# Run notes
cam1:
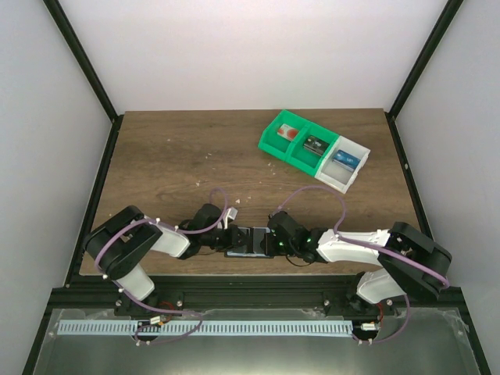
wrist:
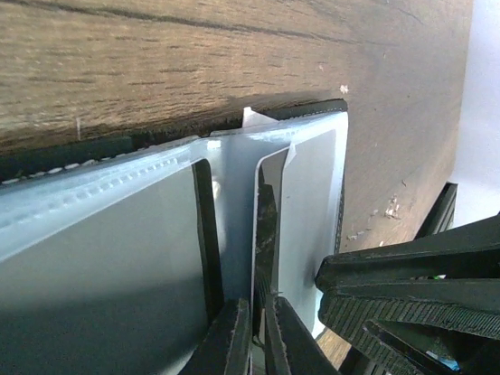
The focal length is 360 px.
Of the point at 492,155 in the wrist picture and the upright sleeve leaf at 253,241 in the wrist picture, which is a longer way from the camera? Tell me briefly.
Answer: The point at 492,155 in the wrist picture, I'd say.
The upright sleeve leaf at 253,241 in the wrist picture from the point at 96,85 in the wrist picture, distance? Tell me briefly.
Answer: Estimated: 49 millimeters.
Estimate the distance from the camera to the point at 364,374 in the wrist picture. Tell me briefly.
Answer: Maybe 249 millimeters.
